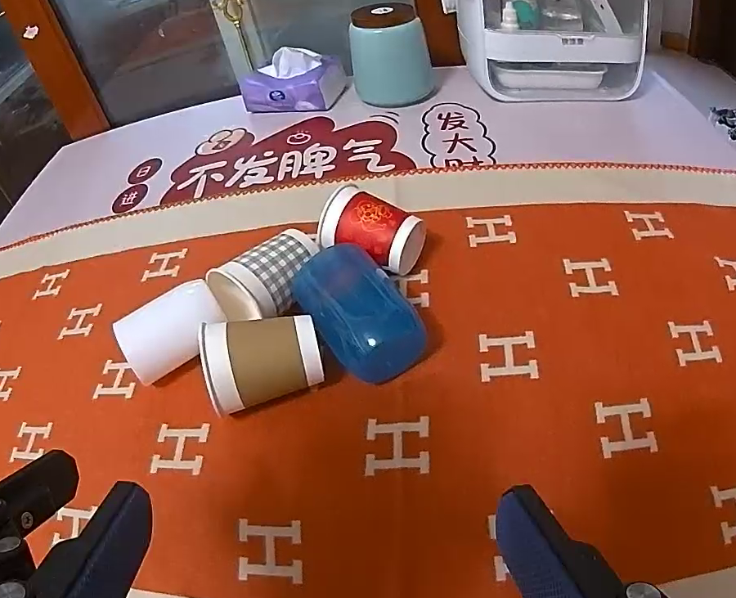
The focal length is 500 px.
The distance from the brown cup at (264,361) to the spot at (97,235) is 398 mm.
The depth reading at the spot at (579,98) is 658 mm.
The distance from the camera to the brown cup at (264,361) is 357 mm.
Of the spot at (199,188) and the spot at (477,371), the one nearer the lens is the spot at (477,371).
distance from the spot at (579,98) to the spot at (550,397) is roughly 508 mm
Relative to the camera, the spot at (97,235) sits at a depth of 600 mm.
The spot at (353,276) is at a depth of 389 mm.
